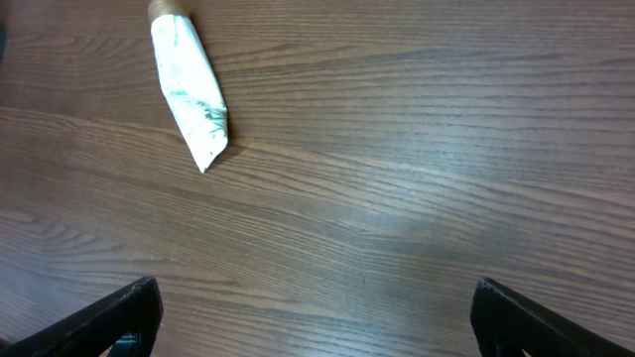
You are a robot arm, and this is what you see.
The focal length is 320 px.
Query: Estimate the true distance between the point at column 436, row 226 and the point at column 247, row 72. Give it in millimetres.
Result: 276 millimetres
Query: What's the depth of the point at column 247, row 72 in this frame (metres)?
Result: 0.390 metres
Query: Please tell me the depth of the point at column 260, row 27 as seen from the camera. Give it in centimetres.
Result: 38.9 centimetres
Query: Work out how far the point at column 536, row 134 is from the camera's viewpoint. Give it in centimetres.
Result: 28.9 centimetres
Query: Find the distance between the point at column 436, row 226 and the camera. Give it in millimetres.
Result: 311 millimetres
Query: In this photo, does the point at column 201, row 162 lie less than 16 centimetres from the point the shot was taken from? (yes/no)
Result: no
